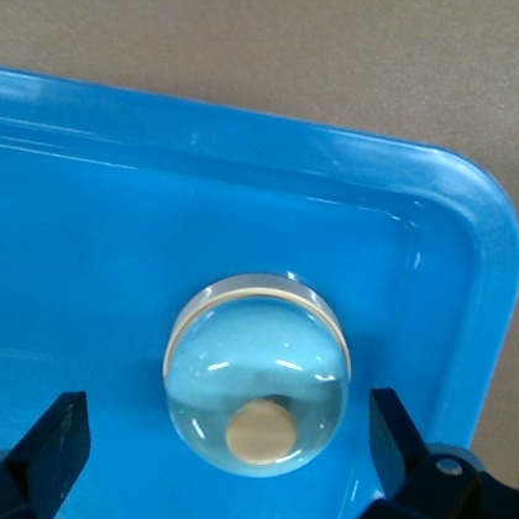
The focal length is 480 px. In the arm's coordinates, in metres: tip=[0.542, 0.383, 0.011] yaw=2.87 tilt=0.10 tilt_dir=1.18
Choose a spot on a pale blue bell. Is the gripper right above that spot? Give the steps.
Pale blue bell: pixel (257, 377)
Spot straight below the gripper: (228, 398)
Offset right in the image ≈ 0.011 m
Offset up in the image ≈ 0.022 m
Image right, in the arm's axes = (cos(yaw), sin(yaw)) = (cos(2.87), sin(2.87)) = (-0.963, 0.268)
Image up, in the arm's axes = (-sin(yaw), cos(yaw)) = (-0.268, -0.963)
Move = offset right × image right + offset up × image up = 0.011 × (-0.963, 0.268) + 0.022 × (-0.268, -0.963) = (-0.016, -0.018) m
New position = tip + move = (0.542, 0.383) + (-0.016, -0.018) = (0.526, 0.365) m
Length of the move = √((-0.016)² + (-0.018)²) = 0.024 m
Lined up (within 0.02 m)? 0.024 ≥ 0.02, so no
